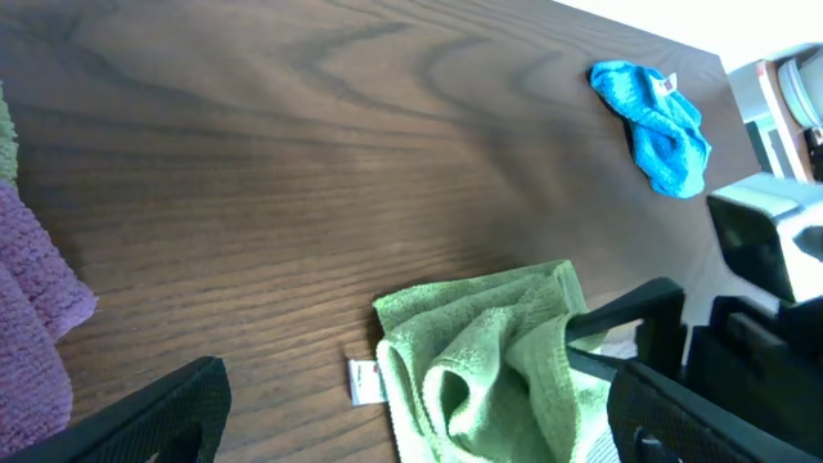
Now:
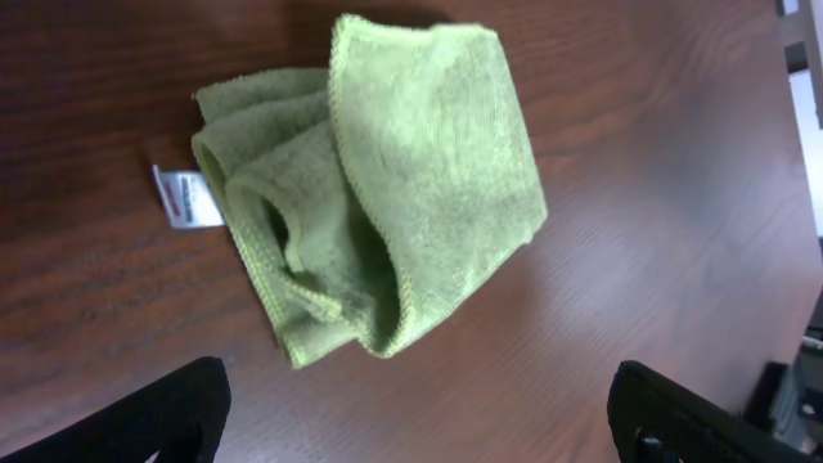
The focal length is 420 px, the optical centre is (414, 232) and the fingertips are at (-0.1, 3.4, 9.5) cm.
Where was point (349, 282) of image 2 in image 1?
[477, 444]
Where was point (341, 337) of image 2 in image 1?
out of view
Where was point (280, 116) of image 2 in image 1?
[436, 323]
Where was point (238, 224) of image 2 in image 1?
[412, 402]
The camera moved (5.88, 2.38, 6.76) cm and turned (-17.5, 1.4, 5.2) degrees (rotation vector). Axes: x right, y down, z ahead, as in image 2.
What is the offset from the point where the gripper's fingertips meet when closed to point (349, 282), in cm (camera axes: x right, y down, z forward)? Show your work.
Same point in image 1: (477, 444)
Lens distortion: small
Corrected for the turn = (477, 444) rotated by (17.5, -1.4, -5.2) degrees = (473, 295)
Shift in x = 473 - 349 = 124 px
Pixels from centre = 473 - 414 = 59 px
Depth = (focal length · move right - pixels from centre · move ahead) / shift = (420 · 5.88 - 59 · 6.76) / 124 = (2469.6 - 398.84) / 124 = 2070.76 / 124 = 16.7 cm
Right of the camera = (x - centre x) · depth / focal length = (349 - 414) · 16.7 / 420 = -2.6 cm
Down from the camera = (y - centre y) · depth / focal length = (282 - 232) · 16.7 / 420 = 2.0 cm
From the fingertips = (right, down, depth) - fingertips = (-2.6, 2.0, 16.7) - (-0.1, 3.4, 9.5) = (-2.5, -1.4, 7.2) cm
Between the fingers? no
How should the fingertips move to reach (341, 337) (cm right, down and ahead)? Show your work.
Same point in image 1: out of view, so can't triangulate
Depth ≈ 17.9 cm
Right of the camera = (x - centre x) · depth / focal length = (341 - 414) · 17.9 / 420 = -3.1 cm
Down from the camera = (y - centre y) · depth / focal length = (337 - 232) · 17.9 / 420 = 4.5 cm
From the fingertips = (right, down, depth) - fingertips = (-3.1, 4.5, 17.9) - (-0.1, 3.4, 9.5) = (-3.0, 1.1, 8.4) cm
Between the fingers? no
